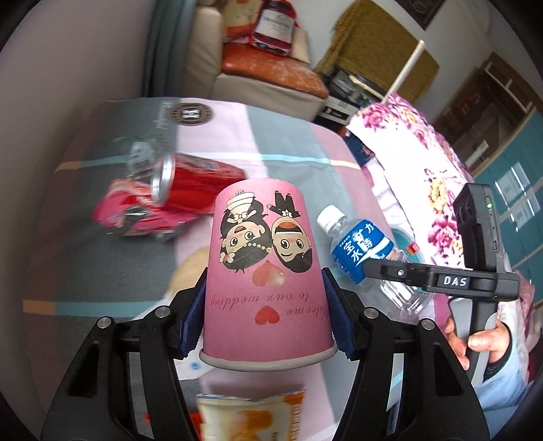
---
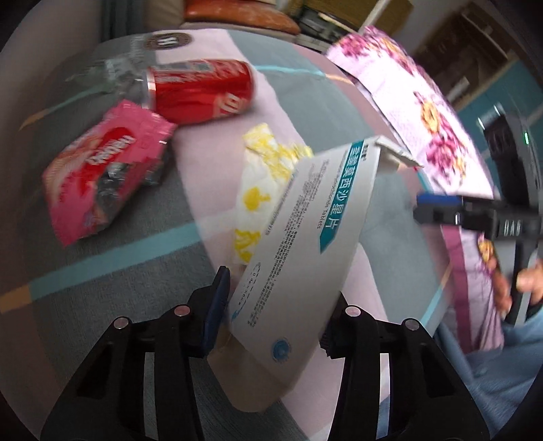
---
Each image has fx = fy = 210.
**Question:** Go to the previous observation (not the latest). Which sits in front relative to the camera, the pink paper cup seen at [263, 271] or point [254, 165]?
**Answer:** The pink paper cup seen at [263, 271]

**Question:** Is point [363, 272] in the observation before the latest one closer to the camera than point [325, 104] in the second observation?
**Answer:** Yes

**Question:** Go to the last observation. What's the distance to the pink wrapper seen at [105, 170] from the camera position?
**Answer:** Roughly 9.3 cm

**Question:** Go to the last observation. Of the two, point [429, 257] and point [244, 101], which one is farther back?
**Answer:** Point [429, 257]

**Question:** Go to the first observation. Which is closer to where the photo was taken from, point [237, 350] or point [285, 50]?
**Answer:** Point [237, 350]

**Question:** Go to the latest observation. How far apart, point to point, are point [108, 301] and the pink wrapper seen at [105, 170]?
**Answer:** Roughly 8.3 cm

